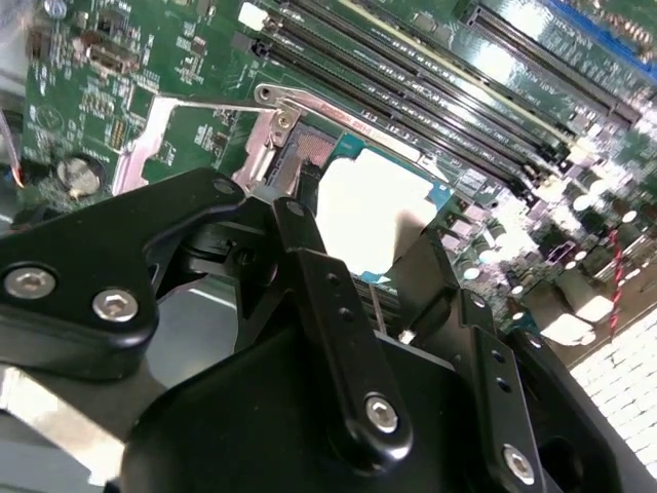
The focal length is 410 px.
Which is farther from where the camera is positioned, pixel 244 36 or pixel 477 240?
pixel 477 240

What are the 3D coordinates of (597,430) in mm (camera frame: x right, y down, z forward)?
(60, 41, 89)

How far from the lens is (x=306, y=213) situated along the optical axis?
0.384 ft

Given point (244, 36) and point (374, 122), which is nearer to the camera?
point (244, 36)

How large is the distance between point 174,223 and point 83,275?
0.081ft

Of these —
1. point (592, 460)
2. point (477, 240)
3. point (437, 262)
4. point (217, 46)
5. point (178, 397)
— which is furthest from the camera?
point (477, 240)

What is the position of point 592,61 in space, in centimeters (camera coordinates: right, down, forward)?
(11.1, -7.6, 16.7)

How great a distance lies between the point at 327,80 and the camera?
0.569ft

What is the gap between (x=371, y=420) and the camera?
0.061 metres

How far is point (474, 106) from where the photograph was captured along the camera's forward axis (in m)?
0.178

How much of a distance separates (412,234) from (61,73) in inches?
6.57

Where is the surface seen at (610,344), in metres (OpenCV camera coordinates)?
(0.150, 0.053, 0.213)

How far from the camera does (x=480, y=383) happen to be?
0.275ft

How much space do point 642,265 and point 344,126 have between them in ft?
0.563

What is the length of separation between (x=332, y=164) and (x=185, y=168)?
9.7cm

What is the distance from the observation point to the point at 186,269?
0.339 feet

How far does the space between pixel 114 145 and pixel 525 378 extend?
19.8cm

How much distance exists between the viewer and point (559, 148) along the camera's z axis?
0.596 ft

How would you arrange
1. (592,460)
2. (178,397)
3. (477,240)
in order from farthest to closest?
(477,240) > (592,460) > (178,397)

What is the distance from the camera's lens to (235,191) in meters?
0.109

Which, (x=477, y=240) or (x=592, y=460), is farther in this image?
(x=477, y=240)

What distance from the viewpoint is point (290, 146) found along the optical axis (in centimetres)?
18.9

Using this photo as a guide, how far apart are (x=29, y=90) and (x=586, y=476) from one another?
0.243 metres
